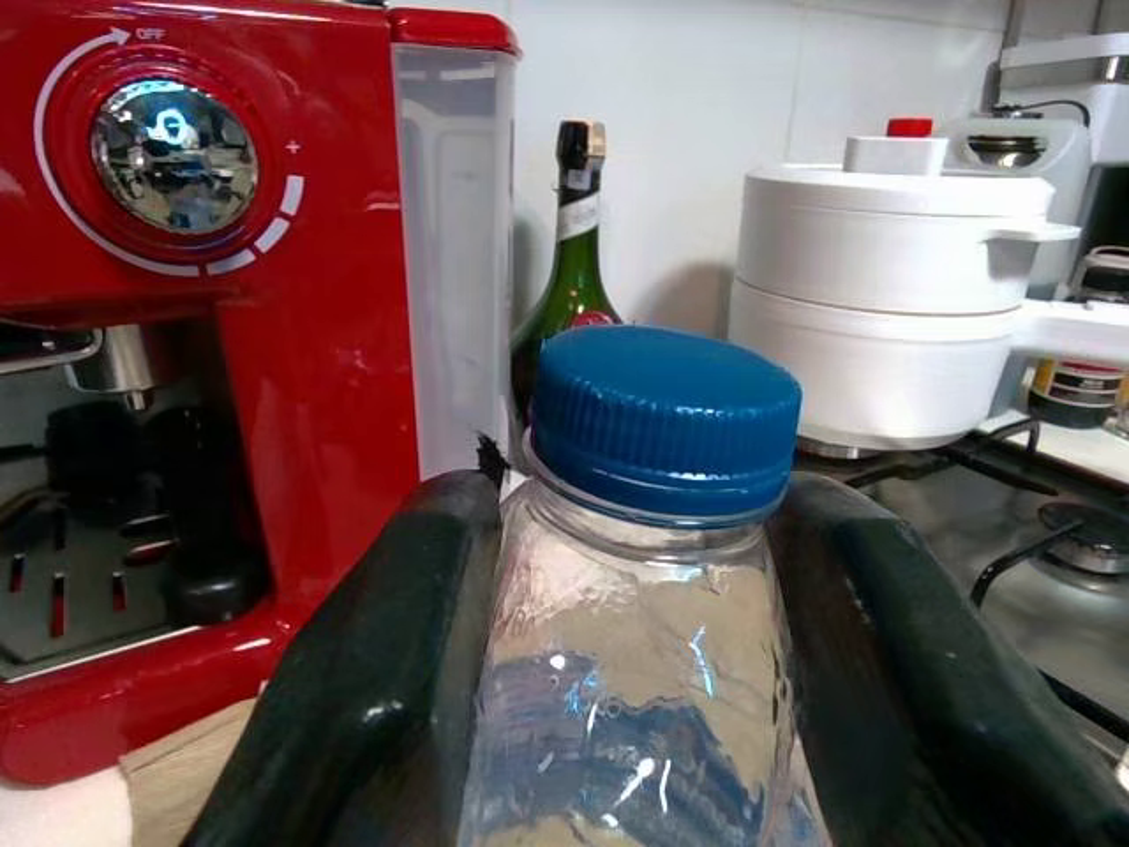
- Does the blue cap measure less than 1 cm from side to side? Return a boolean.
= false
